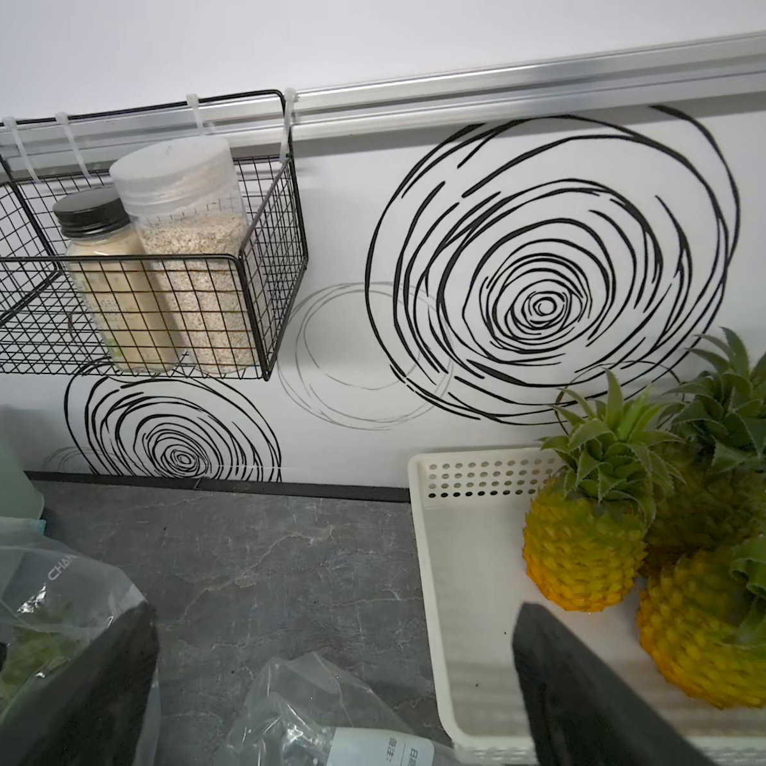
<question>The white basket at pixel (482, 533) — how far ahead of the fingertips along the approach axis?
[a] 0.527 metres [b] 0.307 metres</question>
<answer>b</answer>
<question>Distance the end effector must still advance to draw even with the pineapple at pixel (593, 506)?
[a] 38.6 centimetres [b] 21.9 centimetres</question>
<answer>b</answer>
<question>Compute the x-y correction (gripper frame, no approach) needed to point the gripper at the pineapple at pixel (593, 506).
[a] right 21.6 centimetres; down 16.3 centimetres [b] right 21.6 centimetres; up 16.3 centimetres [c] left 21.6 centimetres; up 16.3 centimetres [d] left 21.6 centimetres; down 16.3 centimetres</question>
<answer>a</answer>
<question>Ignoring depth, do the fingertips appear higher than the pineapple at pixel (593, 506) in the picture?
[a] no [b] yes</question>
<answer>a</answer>
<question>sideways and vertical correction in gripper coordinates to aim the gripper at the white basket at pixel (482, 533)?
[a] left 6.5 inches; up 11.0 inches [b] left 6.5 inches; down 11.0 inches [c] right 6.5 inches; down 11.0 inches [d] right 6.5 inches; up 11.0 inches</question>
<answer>c</answer>
